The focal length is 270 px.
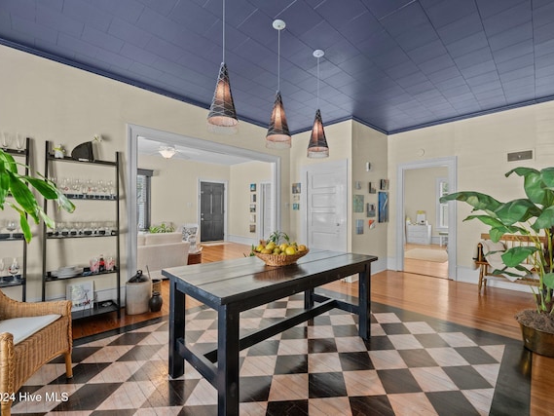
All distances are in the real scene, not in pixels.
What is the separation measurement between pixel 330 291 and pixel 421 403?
2313 millimetres

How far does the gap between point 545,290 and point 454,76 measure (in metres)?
2.52

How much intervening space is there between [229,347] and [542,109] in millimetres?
5192

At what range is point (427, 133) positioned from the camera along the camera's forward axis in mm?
4981

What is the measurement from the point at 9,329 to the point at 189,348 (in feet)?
3.60

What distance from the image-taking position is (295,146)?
5545mm

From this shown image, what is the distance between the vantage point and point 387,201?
216 inches

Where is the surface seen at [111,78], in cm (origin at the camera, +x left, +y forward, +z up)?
(198, 340, 156)

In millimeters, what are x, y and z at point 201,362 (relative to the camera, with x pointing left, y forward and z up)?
(476, 1766, -984)

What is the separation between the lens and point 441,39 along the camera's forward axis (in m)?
2.51

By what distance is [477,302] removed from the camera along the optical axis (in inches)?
140

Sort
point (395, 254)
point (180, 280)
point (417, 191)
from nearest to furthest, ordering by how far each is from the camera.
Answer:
1. point (180, 280)
2. point (395, 254)
3. point (417, 191)

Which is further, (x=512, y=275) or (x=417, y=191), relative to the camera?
(x=417, y=191)

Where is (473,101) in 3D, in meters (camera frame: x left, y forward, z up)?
(-2.95, 3.94, 1.59)

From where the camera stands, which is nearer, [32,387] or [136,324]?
[32,387]

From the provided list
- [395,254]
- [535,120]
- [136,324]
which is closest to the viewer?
[136,324]

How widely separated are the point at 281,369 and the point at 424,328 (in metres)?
1.64

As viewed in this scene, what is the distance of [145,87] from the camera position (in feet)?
12.0

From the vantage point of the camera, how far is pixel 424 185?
938cm

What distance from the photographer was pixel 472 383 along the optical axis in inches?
75.1

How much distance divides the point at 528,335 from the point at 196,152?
24.9ft

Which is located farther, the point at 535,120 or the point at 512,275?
the point at 535,120

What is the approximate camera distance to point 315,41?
102 inches
